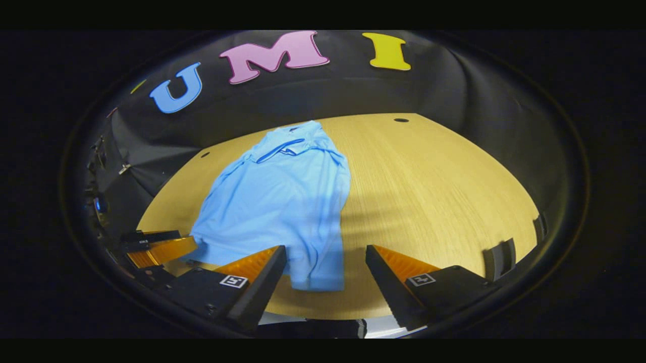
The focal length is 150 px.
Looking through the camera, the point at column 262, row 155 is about 0.376m away.
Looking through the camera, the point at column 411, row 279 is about 0.068m away.
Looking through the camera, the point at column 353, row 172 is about 0.280m away.
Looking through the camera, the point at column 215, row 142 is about 0.622m away.
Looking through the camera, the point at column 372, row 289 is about 0.126m away.
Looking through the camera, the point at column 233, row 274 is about 0.078m away.
